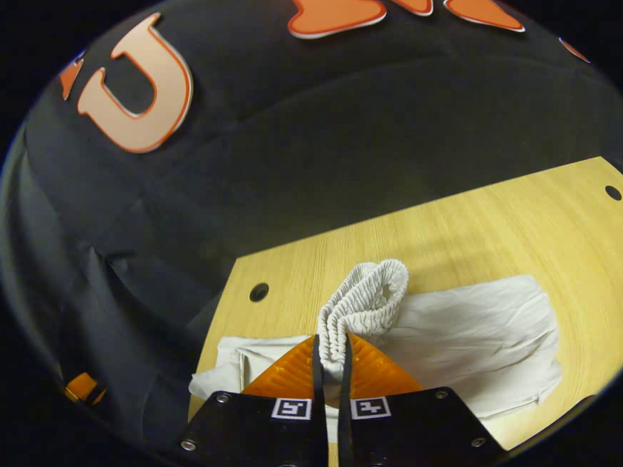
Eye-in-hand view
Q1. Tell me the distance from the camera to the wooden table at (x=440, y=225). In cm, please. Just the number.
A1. 44.3

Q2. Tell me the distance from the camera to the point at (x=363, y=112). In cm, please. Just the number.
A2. 32.4

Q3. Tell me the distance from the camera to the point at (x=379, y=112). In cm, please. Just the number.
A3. 32.0

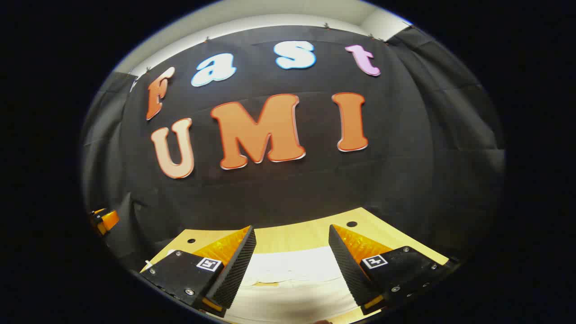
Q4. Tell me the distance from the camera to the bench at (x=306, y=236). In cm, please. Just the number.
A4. 57.3

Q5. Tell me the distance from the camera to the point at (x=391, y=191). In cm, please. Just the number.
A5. 72.3

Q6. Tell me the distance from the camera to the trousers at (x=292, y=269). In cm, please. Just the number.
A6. 35.7

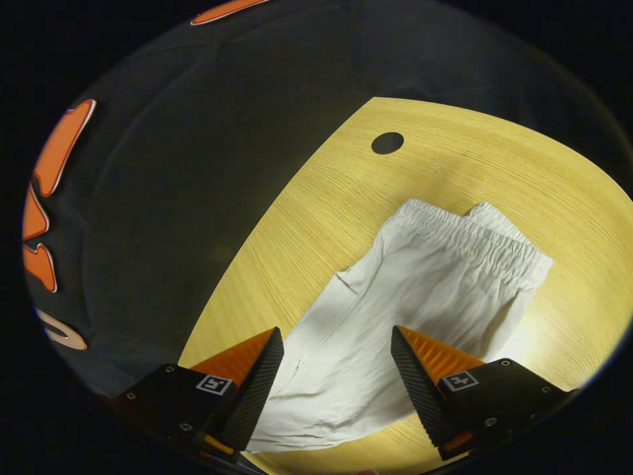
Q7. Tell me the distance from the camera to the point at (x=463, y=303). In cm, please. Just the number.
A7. 14.9

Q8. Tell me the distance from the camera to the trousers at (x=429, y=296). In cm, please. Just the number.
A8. 17.2

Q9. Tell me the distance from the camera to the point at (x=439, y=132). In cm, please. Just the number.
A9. 24.1

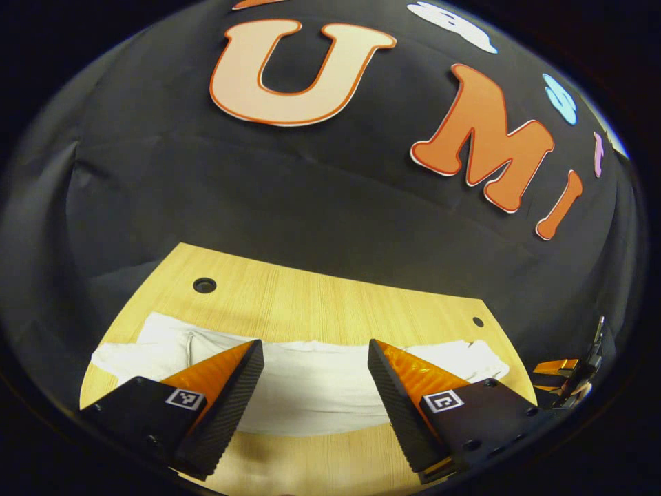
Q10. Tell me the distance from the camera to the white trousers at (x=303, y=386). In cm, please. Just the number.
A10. 32.9

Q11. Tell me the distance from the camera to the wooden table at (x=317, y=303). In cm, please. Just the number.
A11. 55.2

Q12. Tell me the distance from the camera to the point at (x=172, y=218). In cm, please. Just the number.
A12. 45.4

